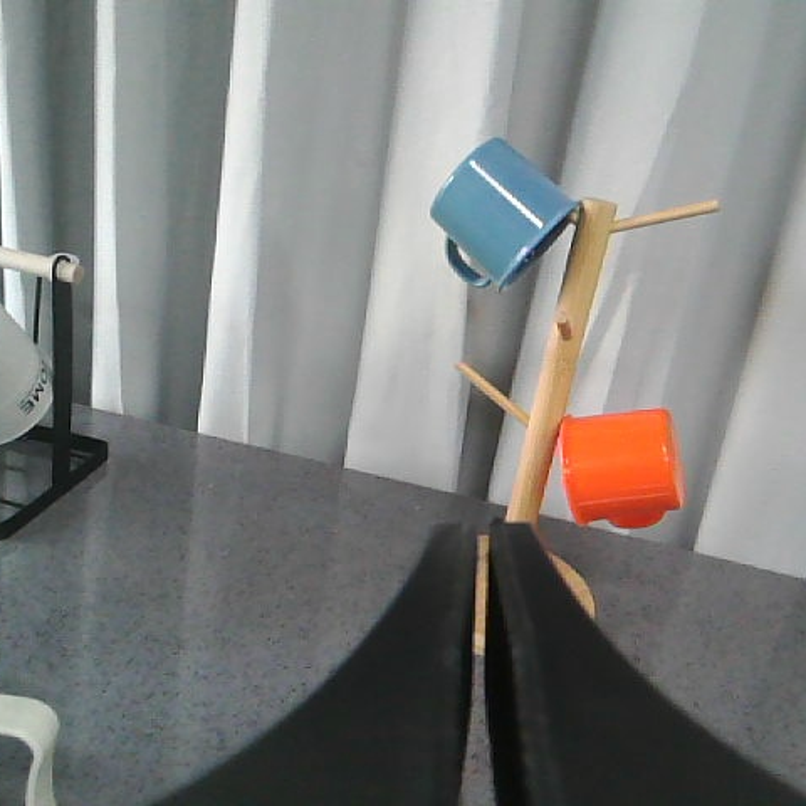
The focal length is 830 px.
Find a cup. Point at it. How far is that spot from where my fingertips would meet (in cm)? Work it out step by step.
Where the fingertips would meet: pixel (501, 610), depth ~ 11.7 cm
Cup: pixel (502, 210), depth ~ 47.3 cm
Forward = object depth - fingertip depth = 47.3 - 11.7 = 35.6 cm
Right of the fingertips ~ 1.0 cm
Down from the fingertips ~ -13.1 cm
Distance = sqrt(forward**2 + right**2 + down**2) = sqrt(35.6**2 + 1.0**2 + (-13.1)**2) = 37.9 cm
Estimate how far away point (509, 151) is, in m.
0.490
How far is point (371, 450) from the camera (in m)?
0.726
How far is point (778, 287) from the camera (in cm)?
62.4
